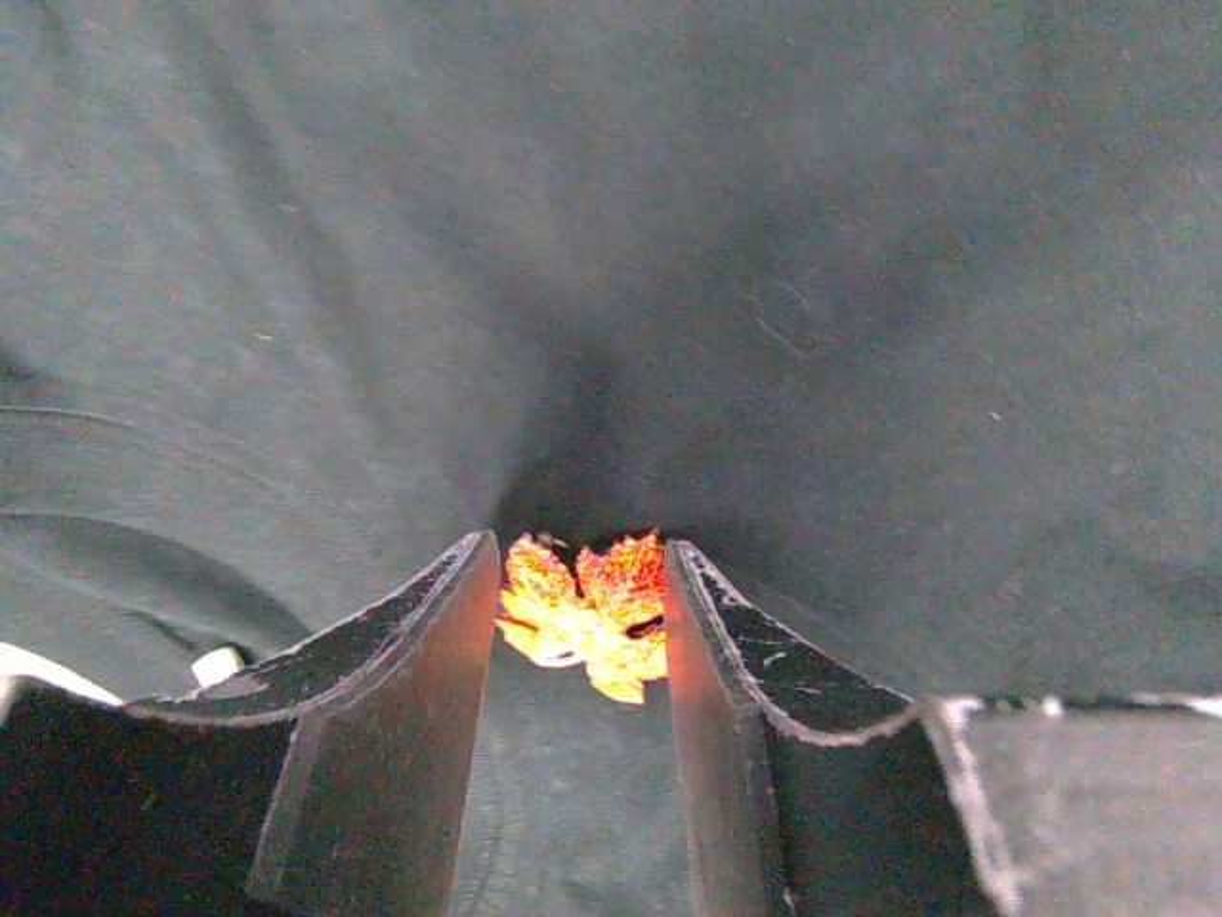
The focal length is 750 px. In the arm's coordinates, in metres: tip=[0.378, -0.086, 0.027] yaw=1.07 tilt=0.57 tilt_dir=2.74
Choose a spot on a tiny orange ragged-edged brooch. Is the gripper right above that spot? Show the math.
Tiny orange ragged-edged brooch: at (589, 614)
Where the gripper would land: (583, 534)
Gap right in the picture ≈ 0.002 m
Gap up in the picture ≈ -0.016 m
Picture right, in the arm's axes = (cos(yaw), sin(yaw)) = (cos(1.07), sin(1.07)) = (0.480, 0.877)
Picture up, in the arm's axes = (-sin(yaw), cos(yaw)) = (-0.877, 0.480)
Move = gap right × picture right + gap up × picture up = 0.002 × (0.480, 0.877) + (-0.016) × (-0.877, 0.480) = (0.015, -0.006) m
New position = tip + move = (0.378, -0.086) + (0.015, -0.006) = (0.393, -0.092) m
Distance to move = √(0.015² + (-0.006)²) = 0.016 m
Lined up (within 0.02 m)? 0.016 < 0.02, so yes
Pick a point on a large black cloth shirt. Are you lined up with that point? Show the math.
Large black cloth shirt: at (821, 287)
Where the gripper would land: (583, 534)
Gap right in the picture ≈ 0.045 m
Gap up in the picture ≈ 0.051 m
Picture right, in the arm's axes = (cos(yaw), sin(yaw)) = (cos(1.07), sin(1.07)) = (0.480, 0.877)
Picture up, in the arm's axes = (-sin(yaw), cos(yaw)) = (-0.877, 0.480)
Move = gap right × picture right + gap up × picture up = 0.045 × (0.480, 0.877) + 0.051 × (-0.877, 0.480) = (-0.023, 0.064) m
New position = tip + move = (0.378, -0.086) + (-0.023, 0.064) = (0.355, -0.022) m
Distance to move = √((-0.023)² + 0.064²) = 0.068 m
Lined up (within 0.02 m)? 0.068 ≥ 0.02, so no
